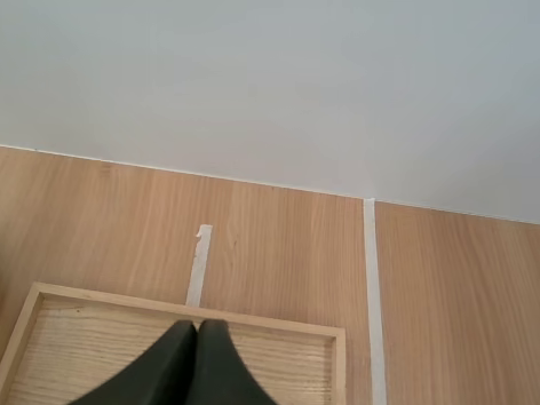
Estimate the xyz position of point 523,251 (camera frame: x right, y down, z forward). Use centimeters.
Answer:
(26.3, 5.1, 46.8)

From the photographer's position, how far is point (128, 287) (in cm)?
38.6

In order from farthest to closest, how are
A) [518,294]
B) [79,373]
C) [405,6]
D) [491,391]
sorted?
[518,294]
[491,391]
[79,373]
[405,6]

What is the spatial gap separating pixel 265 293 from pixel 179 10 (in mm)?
242

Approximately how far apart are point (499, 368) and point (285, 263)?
210 mm

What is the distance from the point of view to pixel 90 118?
0.406m

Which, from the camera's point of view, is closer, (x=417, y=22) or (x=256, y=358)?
(x=417, y=22)

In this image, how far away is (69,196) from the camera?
1.404 ft

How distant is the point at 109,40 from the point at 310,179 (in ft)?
0.745

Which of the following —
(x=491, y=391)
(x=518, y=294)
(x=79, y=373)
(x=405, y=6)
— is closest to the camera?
(x=405, y=6)

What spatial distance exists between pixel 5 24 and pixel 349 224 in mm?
345

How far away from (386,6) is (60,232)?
333mm

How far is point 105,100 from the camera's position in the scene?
0.385m

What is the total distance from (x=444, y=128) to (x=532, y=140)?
77 millimetres

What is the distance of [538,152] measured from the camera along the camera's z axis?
402 millimetres

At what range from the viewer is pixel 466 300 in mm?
426

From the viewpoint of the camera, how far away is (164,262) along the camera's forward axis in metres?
0.404

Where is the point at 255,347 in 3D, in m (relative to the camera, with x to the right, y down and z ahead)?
(-0.012, 0.121, 0.364)

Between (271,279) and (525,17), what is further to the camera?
(271,279)

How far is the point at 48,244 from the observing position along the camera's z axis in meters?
0.397

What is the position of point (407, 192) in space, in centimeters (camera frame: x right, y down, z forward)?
(14.1, -1.0, 46.3)

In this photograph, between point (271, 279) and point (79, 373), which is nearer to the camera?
point (79, 373)

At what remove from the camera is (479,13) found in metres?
0.296
